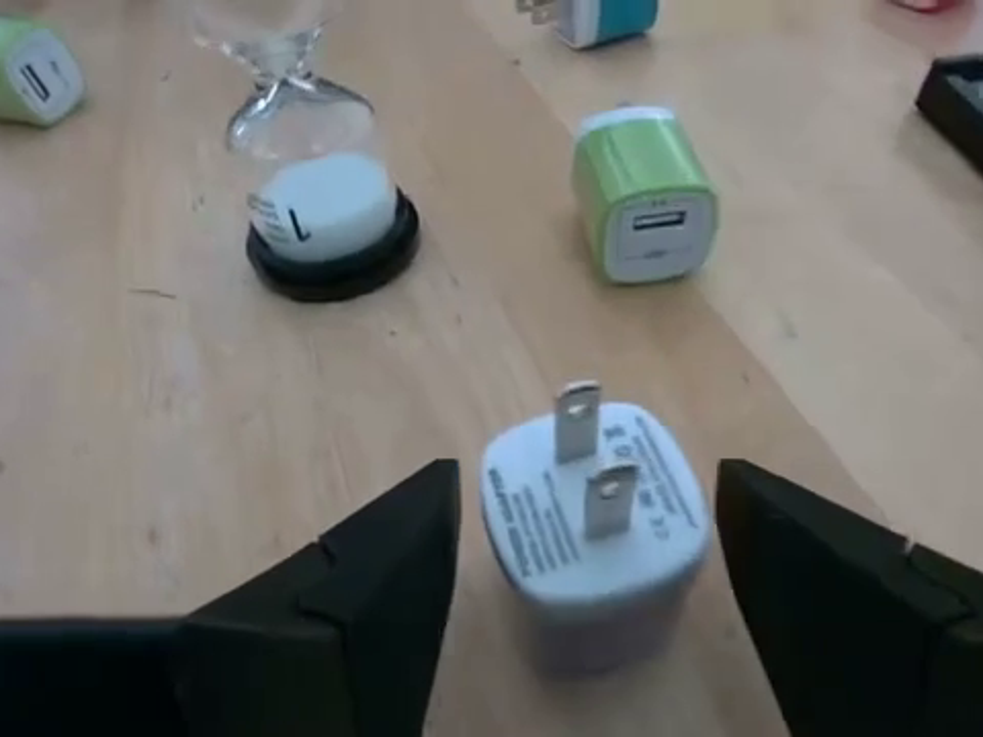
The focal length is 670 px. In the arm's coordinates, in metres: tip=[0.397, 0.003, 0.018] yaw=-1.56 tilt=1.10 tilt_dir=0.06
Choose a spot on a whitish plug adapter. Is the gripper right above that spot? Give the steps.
Whitish plug adapter: pixel (594, 510)
Where the gripper would land: (587, 484)
Error right in the image ≈ 0.001 m
Error up in the image ≈ -0.016 m
Image right, in the arm's axes = (cos(yaw), sin(yaw)) = (cos(-1.56), sin(-1.56)) = (0.011, -1.000)
Image up, in the arm's axes = (-sin(yaw), cos(yaw)) = (1.000, 0.011)
Move = error right · image right + error up · image up = 0.001 · (0.011, -1.000) + (-0.016) · (1.000, 0.011) = (-0.016, -0.001) m
Goal = tip + move = (0.397, 0.003) + (-0.016, -0.001) = (0.381, 0.002) m
Length of the move = √((-0.016)² + (-0.001)²) = 0.016 m
Lined up (within 0.02 m)? 0.016 < 0.02, so yes
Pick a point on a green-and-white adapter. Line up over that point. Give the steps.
Green-and-white adapter: pixel (644, 195)
Where the gripper would land: (587, 484)
Error right in the image ≈ 0.017 m
Error up in the image ≈ 0.069 m
Image right, in the arm's axes = (cos(yaw), sin(yaw)) = (cos(-1.56), sin(-1.56)) = (0.011, -1.000)
Image up, in the arm's axes = (-sin(yaw), cos(yaw)) = (1.000, 0.011)
Move = error right · image right + error up · image up = 0.017 · (0.011, -1.000) + 0.069 · (1.000, 0.011) = (0.069, -0.016) m
Goal = tip + move = (0.397, 0.003) + (0.069, -0.016) = (0.466, -0.013) m
Length of the move = √(0.069² + (-0.016)²) = 0.071 m
Lined up to begin with (within 0.02 m)? 0.071 ≥ 0.02, so no
